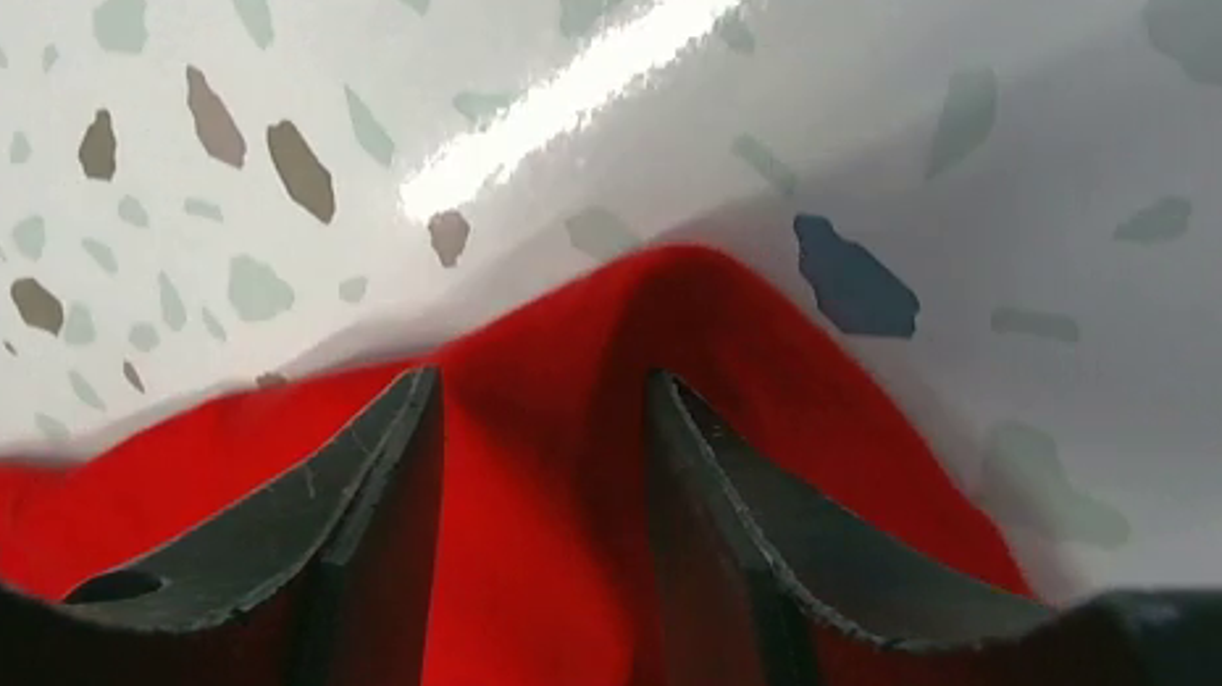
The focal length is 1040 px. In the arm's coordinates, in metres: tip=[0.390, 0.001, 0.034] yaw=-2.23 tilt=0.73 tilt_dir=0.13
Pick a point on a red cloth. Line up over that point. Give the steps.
Red cloth: at (542, 671)
Where the gripper would land: (579, 368)
Offset right in the image ≈ -0.006 m
Offset up in the image ≈ -0.061 m
Image right, in the arm's axes = (cos(yaw), sin(yaw)) = (cos(-2.23), sin(-2.23)) = (-0.612, -0.790)
Image up, in the arm's axes = (-sin(yaw), cos(yaw)) = (0.790, -0.612)
Move = offset right × image right + offset up × image up = -0.006 × (-0.612, -0.790) + (-0.061) × (0.790, -0.612) = (-0.045, 0.042) m
Goal = tip + move = (0.390, 0.001) + (-0.045, 0.042) = (0.345, 0.043) m
Distance to move = √((-0.045)² + 0.042²) = 0.062 m
Already lined up (within 0.02 m)? 0.062 ≥ 0.02, so no
